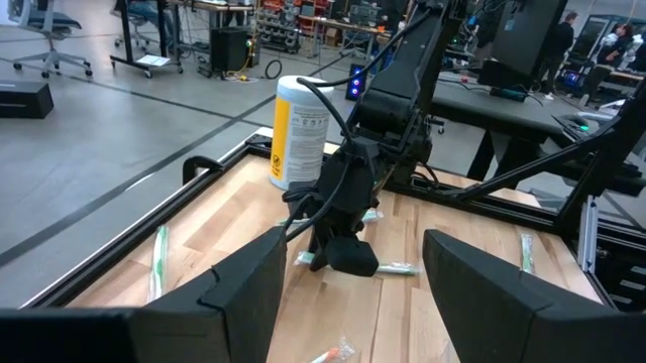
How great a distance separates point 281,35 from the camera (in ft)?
17.69

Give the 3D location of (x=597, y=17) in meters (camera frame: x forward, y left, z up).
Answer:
(4.204, -3.521, 2.175)

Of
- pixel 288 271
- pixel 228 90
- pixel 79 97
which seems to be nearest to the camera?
pixel 288 271

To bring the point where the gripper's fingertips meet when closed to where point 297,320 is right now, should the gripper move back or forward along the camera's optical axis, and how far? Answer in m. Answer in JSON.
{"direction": "forward", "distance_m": 0.306}

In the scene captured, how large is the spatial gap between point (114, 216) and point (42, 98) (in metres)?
1.64

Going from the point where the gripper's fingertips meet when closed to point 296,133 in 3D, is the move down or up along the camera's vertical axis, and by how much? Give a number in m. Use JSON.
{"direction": "up", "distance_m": 0.115}

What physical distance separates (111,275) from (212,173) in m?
0.28

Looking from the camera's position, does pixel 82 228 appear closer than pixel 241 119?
Yes

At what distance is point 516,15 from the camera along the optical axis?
107.8 centimetres

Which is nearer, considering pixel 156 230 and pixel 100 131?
pixel 156 230

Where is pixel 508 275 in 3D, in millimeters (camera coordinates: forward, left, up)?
(72, -41, -20)

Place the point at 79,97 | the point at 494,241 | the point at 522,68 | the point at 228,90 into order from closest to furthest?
1. the point at 494,241
2. the point at 522,68
3. the point at 79,97
4. the point at 228,90

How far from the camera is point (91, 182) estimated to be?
202.1 cm

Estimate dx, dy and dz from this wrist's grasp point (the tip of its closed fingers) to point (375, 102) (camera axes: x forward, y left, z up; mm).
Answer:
(280, -50, 118)

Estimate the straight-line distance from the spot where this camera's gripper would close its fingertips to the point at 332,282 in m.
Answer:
0.39

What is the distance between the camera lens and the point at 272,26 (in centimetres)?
534.2

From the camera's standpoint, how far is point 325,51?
223.21 inches

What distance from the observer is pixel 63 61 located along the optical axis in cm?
361.0

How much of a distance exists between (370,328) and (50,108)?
3.44 metres

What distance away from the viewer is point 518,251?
622mm

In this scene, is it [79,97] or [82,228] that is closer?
[82,228]

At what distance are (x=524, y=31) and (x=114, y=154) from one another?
2543mm

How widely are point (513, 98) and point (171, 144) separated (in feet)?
7.85

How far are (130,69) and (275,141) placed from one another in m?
4.34

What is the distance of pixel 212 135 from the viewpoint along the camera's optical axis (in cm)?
287.9

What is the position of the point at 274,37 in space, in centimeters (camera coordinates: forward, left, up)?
(542.6, 86.1, 245.4)

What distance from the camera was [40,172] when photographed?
2.01 meters
